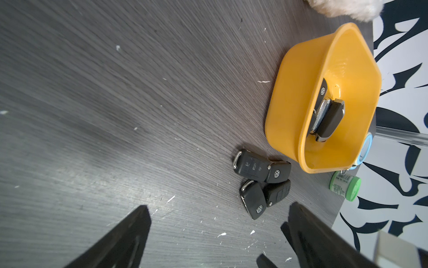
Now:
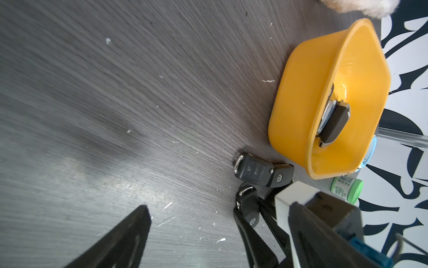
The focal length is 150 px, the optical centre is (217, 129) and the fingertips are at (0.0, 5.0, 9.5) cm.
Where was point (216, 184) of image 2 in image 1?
[216, 179]
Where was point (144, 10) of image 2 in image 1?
[149, 20]
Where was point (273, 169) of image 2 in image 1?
[270, 165]
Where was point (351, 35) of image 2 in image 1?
[338, 38]
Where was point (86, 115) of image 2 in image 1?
[98, 114]
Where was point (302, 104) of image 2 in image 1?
[295, 103]
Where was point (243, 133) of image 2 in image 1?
[240, 131]
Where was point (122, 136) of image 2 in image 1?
[129, 133]
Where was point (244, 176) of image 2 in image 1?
[242, 171]
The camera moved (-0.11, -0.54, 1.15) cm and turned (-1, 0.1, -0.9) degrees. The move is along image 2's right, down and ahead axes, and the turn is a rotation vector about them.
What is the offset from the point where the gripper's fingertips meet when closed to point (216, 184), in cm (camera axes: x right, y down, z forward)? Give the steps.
Same point in image 1: (216, 179)
Lens distortion: small
With the camera's turn undone = (216, 179) rotated by (1, -0.1, 0.9) degrees = (215, 176)
Disparity in y = 176 - 184 = -8 px, too small to triangulate
Depth by eye ≈ 18.2 cm
Right of the camera ≈ -0.1 cm
Down from the camera ≈ 6.2 cm
Offset = (right, down, depth) - fingertips = (-0.1, 6.2, 18.2) - (0.0, 5.0, 9.5) = (-0.1, 1.2, 8.7) cm
Would closing now pinch that exact spot? no
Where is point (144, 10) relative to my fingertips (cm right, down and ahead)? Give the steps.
Same point in image 1: (149, 20)
Lens distortion: small
With the camera's turn undone = (149, 20) rotated by (1, -0.1, 0.9) degrees = (150, 15)
Disparity in x = 150 - 144 = 6 px, too small to triangulate
Depth by eye ≈ 10.4 cm
Right of the camera ≈ -5.1 cm
Down from the camera ≈ -7.8 cm
Offset = (right, down, depth) - fingertips = (-5.1, -7.8, 10.4) - (0.0, 5.0, 9.5) = (-5.1, -12.8, 0.9) cm
Would closing now pinch that exact spot? no
